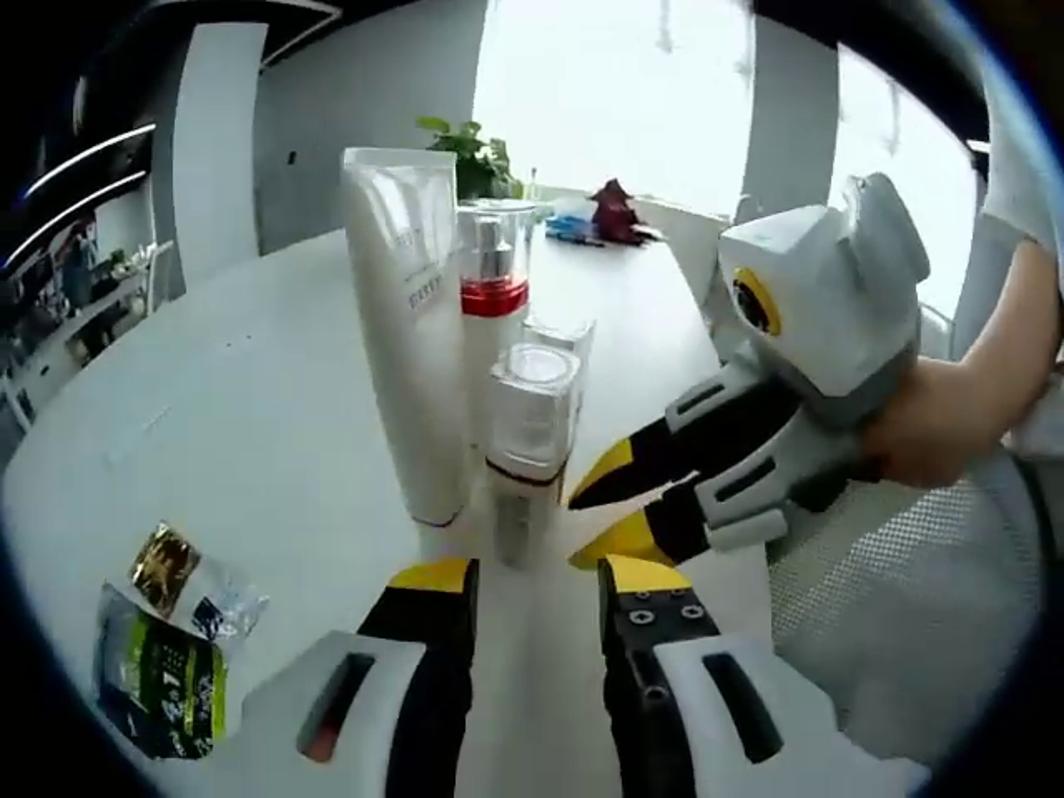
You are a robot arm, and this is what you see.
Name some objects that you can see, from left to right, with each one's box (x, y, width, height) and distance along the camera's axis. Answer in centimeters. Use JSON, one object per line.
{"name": "white squeeze tube", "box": [341, 148, 128, 382], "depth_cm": 8.1}
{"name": "green potted plant", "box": [417, 116, 107, 85], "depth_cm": 70.6}
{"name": "clear bottle with red band", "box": [457, 200, 80, 247], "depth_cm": 13.9}
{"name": "dark red cloth", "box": [592, 180, 51, 64], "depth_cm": 93.7}

